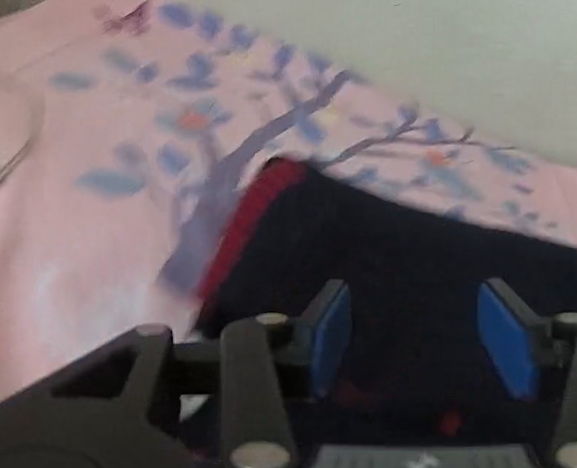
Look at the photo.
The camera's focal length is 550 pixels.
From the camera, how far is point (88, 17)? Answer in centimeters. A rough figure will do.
It's roughly 49 centimeters from the lens.
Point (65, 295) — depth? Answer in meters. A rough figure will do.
Roughly 0.25 meters from the viewpoint.
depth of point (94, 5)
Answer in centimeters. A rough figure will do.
That's 51 centimeters.
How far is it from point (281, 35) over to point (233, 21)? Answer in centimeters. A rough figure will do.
Around 5 centimeters, point to point.
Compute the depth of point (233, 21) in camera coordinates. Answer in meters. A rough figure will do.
About 0.54 meters.
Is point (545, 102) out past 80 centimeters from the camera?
No
